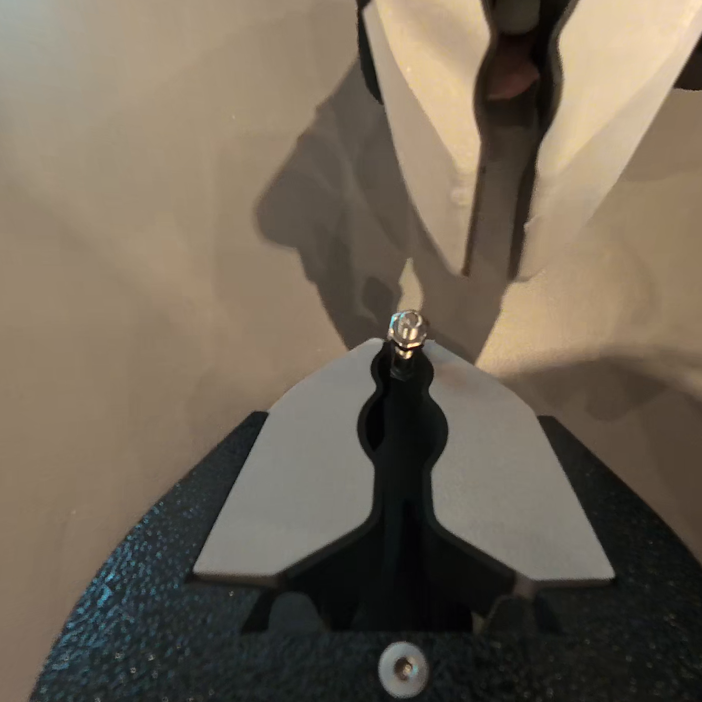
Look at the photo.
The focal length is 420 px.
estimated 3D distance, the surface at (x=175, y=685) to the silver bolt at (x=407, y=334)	80 mm
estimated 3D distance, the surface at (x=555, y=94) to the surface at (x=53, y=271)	168 mm
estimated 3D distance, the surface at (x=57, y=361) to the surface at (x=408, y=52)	142 mm
